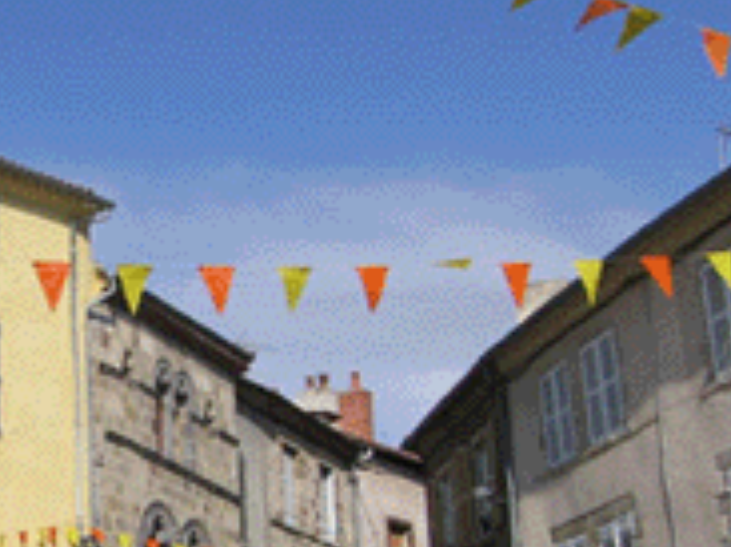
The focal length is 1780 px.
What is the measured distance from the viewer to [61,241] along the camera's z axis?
26326 millimetres

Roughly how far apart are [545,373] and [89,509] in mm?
8654

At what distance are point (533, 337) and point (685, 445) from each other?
217 inches

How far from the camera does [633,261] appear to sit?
26565 millimetres

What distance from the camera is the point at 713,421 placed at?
24.4m

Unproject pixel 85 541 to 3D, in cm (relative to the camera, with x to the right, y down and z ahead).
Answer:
(-387, 375, 2456)

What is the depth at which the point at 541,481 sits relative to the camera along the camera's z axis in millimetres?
29884

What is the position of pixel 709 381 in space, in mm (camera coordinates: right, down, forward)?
(4450, 1451, 24657)

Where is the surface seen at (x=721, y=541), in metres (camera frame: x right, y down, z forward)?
(4.53, 3.49, 24.10)

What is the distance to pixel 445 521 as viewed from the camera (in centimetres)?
3610

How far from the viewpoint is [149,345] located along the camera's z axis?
2815 centimetres

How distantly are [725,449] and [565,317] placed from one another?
17.0 ft

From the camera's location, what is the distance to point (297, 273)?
14.7 metres

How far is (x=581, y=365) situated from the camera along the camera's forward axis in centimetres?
2851

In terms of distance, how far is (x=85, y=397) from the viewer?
1003 inches
